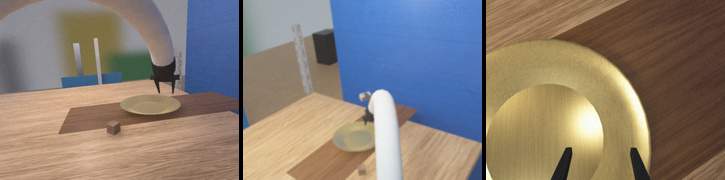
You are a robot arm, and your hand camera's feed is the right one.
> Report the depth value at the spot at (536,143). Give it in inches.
Measured from the camera, the spot at (536,143) is 6.5in away.
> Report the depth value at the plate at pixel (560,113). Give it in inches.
Measured from the camera, the plate at pixel (560,113) is 6.8in away.
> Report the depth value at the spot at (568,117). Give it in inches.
Measured from the camera, the spot at (568,117) is 6.7in away.
